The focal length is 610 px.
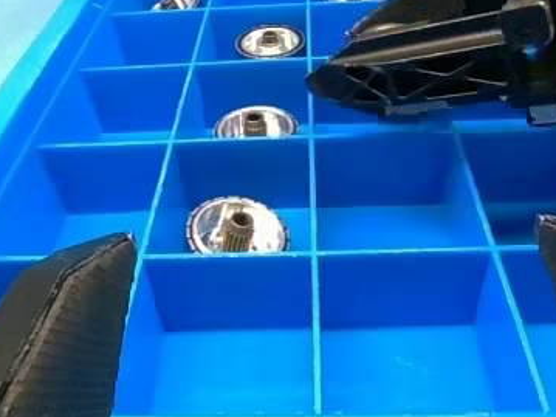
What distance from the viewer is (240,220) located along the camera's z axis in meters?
0.203

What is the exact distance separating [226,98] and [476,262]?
131 millimetres

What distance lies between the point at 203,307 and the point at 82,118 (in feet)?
0.345

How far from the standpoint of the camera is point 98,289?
88mm

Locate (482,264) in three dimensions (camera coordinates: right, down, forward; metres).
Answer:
(0.057, 0.016, 0.172)

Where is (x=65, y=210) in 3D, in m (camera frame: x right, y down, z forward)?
(-0.080, 0.001, 0.230)

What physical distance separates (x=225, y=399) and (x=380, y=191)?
92 millimetres

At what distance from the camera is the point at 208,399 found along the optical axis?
18.4cm

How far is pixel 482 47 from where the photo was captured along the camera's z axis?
168mm

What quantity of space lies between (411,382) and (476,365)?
0.066ft

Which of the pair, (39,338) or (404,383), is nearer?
(39,338)

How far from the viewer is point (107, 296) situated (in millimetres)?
92

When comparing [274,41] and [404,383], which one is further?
[274,41]

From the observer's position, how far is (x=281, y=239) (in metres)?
0.202

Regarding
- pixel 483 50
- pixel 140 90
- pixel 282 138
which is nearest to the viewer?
pixel 483 50

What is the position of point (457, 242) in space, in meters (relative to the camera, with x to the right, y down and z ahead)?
(0.061, 0.011, 0.206)

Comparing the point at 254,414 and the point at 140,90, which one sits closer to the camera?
the point at 254,414

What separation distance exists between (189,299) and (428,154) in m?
0.095

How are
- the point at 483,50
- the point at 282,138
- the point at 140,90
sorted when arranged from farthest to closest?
the point at 140,90 → the point at 282,138 → the point at 483,50

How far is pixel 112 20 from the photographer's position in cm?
28.5

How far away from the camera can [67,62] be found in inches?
9.45

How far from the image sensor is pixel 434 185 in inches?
8.74

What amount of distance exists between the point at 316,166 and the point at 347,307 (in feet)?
0.180
